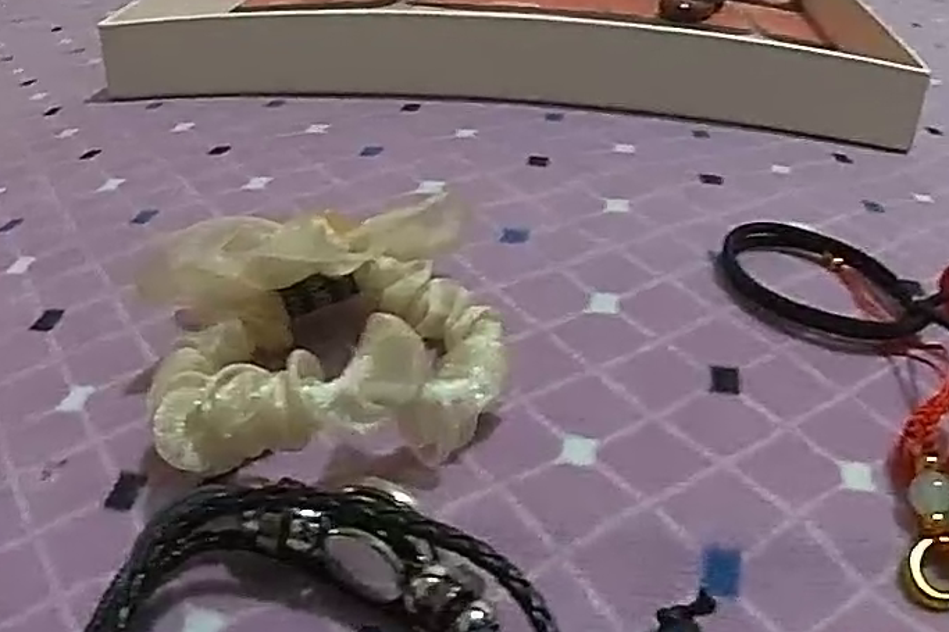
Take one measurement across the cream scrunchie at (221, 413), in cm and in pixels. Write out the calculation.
Actual size ~ 6.3 cm
Opposite edges: (173, 351), (501, 321)
Size in the image = sqrt((501 - 173)**2 + (351 - 321)**2) = 329 px
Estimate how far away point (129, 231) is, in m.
0.22
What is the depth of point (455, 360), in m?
0.16
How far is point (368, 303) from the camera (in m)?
0.17
